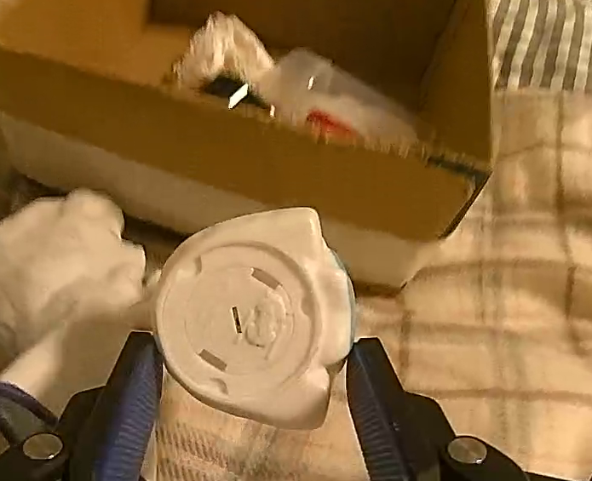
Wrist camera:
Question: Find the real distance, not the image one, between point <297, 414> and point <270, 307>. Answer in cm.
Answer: ~2.5 cm

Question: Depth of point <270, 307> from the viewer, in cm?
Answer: ~10.7 cm

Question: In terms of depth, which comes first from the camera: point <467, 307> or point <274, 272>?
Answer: Point <274, 272>

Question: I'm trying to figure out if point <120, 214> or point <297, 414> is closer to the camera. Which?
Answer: Point <297, 414>

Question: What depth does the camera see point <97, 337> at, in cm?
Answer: ~15.6 cm

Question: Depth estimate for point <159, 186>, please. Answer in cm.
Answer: ~22.0 cm

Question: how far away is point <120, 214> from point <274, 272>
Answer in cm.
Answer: ~13.6 cm

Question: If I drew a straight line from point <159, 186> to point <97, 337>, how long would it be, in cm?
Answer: ~8.4 cm

